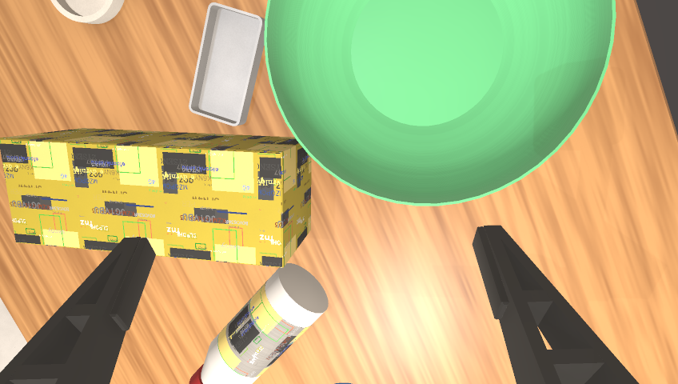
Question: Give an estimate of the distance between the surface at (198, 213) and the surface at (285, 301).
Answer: 80 mm

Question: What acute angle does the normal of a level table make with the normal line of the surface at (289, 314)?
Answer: 7 degrees

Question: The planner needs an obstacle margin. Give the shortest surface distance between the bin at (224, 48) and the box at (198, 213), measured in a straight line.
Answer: 7 mm

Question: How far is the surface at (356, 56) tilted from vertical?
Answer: 90 degrees

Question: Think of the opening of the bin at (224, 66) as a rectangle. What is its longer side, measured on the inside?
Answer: 68 mm

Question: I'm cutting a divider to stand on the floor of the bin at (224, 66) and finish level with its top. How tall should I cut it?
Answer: 10 mm

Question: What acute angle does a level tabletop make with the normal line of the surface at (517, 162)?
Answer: 14 degrees

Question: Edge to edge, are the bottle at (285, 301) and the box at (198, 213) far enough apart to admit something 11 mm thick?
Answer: yes

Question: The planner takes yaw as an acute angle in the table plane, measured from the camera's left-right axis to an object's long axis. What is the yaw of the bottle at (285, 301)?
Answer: 49 degrees

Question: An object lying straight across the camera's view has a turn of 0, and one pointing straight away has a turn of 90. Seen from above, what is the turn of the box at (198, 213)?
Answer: 1 degree

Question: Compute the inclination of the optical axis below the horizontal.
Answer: 73 degrees

